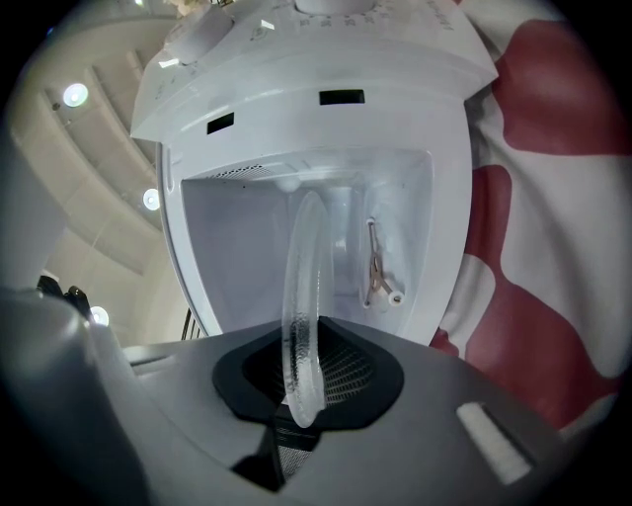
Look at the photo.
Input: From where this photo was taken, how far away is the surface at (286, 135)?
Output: Depth: 6.9 cm.
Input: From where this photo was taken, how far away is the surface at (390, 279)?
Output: Depth: 17.3 cm.
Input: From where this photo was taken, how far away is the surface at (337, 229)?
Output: Depth: 35.2 cm.
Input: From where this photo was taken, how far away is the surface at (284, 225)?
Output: Depth: 32.5 cm.
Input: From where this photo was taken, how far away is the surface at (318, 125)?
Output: Depth: 6.6 cm.
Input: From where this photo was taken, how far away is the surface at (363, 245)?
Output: Depth: 31.5 cm.
